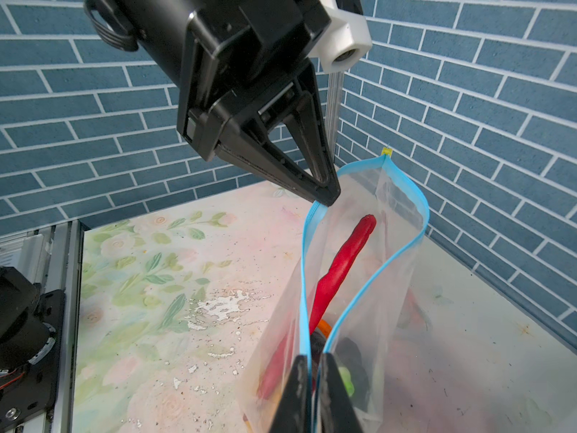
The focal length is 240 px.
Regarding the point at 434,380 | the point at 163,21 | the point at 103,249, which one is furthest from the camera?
the point at 103,249

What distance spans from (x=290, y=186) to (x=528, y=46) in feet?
1.597

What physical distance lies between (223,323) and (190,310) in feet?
0.213

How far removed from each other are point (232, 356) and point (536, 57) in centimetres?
64.4

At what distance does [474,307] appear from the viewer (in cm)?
43.7

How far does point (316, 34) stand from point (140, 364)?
0.458 meters

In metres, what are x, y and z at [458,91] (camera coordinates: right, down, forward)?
(0.337, -0.232, 0.462)

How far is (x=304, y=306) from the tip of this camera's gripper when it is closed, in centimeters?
2.7

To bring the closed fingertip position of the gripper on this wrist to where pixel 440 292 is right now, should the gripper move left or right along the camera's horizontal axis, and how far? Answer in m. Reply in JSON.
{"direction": "right", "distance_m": 0.302}

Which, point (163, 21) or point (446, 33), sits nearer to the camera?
point (163, 21)

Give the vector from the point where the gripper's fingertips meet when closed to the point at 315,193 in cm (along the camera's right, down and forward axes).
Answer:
(1.0, -6.7, 6.1)

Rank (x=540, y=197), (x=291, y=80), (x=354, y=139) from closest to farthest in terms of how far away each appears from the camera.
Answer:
(x=291, y=80) → (x=540, y=197) → (x=354, y=139)

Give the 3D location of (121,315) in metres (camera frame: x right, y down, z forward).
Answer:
(-0.286, 0.161, 0.445)

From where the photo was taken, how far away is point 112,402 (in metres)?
0.348

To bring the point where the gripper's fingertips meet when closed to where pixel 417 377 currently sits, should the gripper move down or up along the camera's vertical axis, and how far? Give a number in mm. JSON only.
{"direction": "down", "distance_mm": 180}

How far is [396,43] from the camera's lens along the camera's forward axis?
55.5 centimetres

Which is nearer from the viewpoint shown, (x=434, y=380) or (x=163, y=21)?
(x=163, y=21)

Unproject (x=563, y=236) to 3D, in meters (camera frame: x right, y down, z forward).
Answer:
(0.469, 0.030, 0.370)

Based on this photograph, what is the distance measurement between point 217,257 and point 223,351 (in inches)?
7.54

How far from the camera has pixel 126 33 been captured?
0.123m

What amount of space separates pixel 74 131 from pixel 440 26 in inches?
29.60

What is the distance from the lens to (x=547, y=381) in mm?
340

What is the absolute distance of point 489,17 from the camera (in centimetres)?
39.3

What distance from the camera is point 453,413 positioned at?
1.040 ft

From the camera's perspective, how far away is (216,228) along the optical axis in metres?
0.603

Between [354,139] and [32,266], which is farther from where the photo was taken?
[354,139]

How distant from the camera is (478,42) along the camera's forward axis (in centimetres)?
41.4
